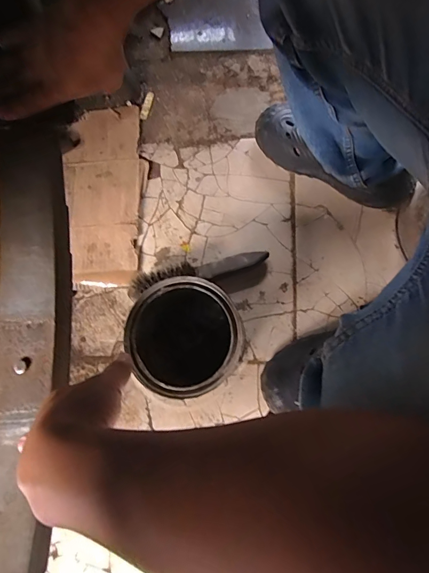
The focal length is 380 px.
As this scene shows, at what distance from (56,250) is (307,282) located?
1.284ft

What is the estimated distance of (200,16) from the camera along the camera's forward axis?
2.366 feet

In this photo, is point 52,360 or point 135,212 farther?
point 135,212

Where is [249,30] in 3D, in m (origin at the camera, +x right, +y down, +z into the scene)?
(0.072, -0.520, 0.721)

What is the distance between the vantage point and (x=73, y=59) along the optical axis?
0.337 meters

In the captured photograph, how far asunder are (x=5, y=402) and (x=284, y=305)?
16.09 inches

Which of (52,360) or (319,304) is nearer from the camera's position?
(52,360)

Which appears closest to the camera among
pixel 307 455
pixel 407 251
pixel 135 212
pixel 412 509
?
pixel 412 509

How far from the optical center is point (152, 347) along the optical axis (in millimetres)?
612

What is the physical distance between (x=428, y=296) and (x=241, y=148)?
1.646 ft

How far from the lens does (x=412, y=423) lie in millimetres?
170

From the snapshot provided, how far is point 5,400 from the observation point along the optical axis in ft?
1.266

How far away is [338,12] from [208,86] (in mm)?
453

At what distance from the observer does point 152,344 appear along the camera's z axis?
24.14 inches

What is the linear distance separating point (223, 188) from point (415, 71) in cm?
38.9

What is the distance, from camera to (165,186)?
2.272ft

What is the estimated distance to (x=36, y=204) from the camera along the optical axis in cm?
41.8

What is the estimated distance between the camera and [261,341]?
24.51 inches

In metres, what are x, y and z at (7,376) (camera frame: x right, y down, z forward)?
(-0.206, 0.087, 0.392)

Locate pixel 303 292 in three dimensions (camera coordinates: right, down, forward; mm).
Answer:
(150, 6, 626)

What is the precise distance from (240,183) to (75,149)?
0.321 m

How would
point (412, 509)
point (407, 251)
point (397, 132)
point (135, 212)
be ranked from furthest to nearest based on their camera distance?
point (135, 212) → point (407, 251) → point (397, 132) → point (412, 509)

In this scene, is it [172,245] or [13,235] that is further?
[172,245]
